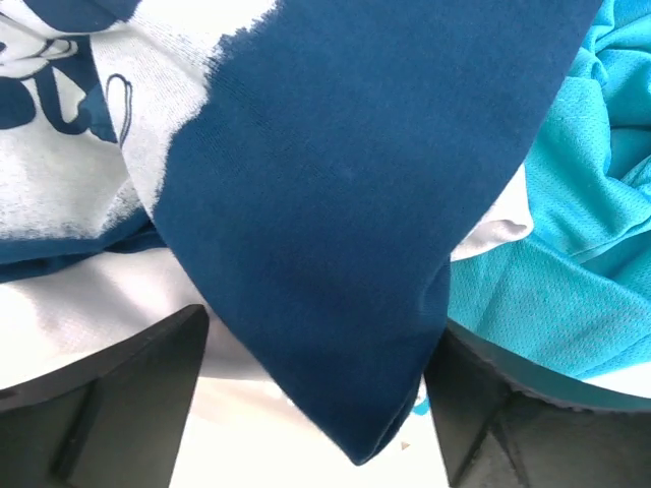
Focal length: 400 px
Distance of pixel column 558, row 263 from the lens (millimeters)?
It's about 135 millimeters away.
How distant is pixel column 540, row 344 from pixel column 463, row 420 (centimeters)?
It comes to 6 centimeters.
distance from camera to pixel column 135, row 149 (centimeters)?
I'd estimate 12 centimeters.
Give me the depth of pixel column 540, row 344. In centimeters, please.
14 centimeters from the camera.
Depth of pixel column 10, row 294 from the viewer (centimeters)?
Roughly 13 centimeters from the viewpoint.
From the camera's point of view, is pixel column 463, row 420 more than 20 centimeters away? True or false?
False
